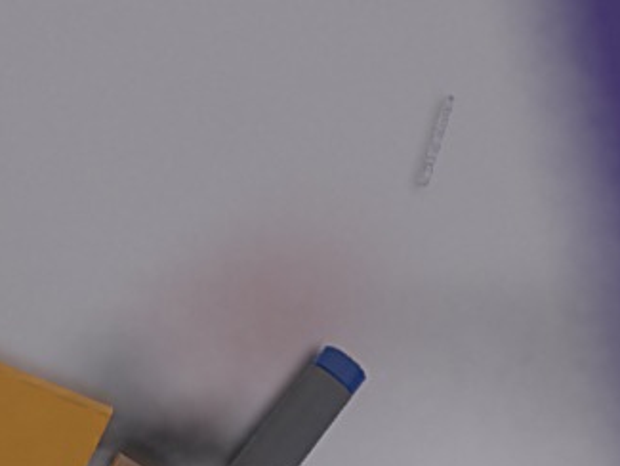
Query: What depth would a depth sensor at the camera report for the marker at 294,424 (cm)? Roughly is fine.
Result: It's about 24cm away.
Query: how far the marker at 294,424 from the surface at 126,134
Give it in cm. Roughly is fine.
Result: I get 12cm.
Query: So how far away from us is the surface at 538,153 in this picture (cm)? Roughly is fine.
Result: It's 30cm away.
